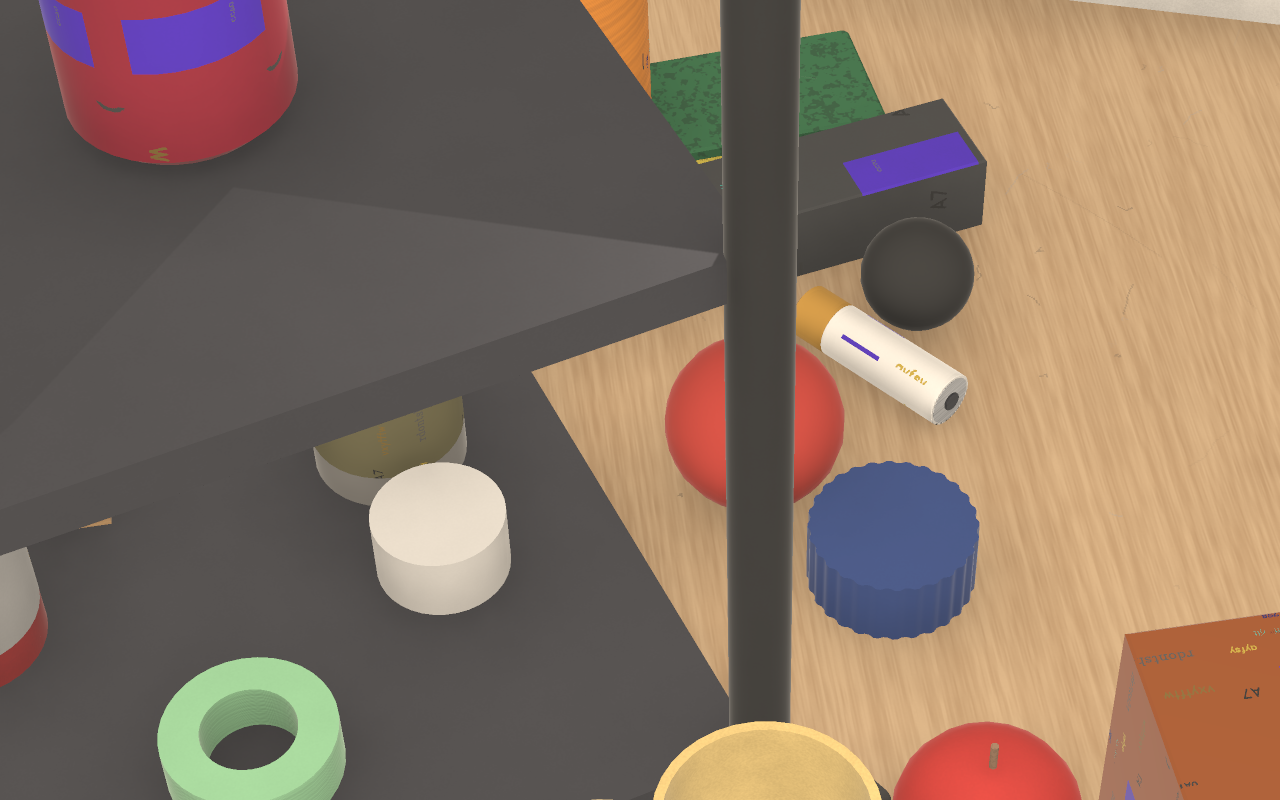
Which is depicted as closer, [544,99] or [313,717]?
[544,99]

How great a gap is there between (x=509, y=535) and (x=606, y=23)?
0.193m

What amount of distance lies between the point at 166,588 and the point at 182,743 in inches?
3.32

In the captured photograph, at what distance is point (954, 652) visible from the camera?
921 mm

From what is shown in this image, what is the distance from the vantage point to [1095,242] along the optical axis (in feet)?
3.473

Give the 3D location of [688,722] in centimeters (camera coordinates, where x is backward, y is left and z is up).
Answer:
(-88.5, -1.6, -10.6)

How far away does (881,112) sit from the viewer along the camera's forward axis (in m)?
1.070

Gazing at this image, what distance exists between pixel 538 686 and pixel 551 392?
15.1cm

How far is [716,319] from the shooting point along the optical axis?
103.6cm

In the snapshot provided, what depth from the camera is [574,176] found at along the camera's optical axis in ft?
2.421

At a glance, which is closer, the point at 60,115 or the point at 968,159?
the point at 60,115

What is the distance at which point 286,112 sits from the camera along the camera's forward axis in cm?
76.0

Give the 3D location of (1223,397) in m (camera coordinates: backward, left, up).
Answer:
(-0.999, -0.216, 0.001)

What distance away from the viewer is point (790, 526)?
0.790 meters

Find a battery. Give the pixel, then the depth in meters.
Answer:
(880, 355), 0.993 meters

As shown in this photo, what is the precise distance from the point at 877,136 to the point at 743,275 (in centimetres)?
35.6

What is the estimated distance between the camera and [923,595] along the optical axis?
0.912 m
